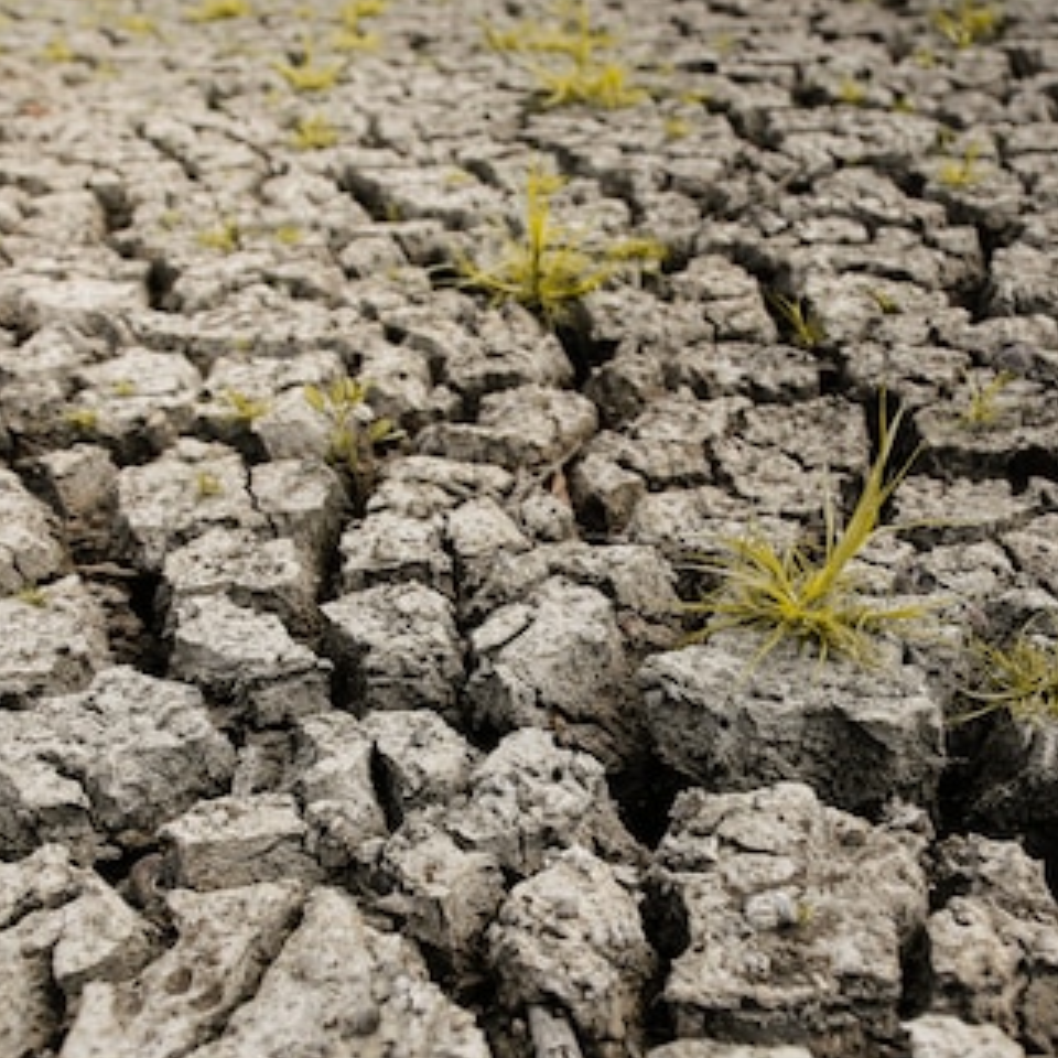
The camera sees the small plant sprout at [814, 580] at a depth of 54 cm.
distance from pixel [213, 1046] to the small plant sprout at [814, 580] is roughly 26 cm
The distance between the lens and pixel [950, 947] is 44 cm.
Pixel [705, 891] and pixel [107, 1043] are 18 cm apart.
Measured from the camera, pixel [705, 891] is 46 cm away.
